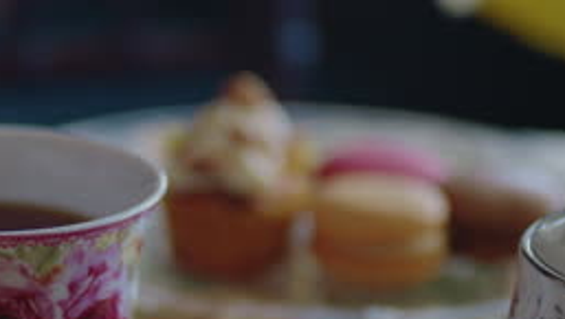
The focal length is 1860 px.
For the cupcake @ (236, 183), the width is 5.3 cm.
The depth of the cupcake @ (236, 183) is 69.1 cm.
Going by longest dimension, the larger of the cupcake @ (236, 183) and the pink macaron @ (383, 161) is the cupcake.
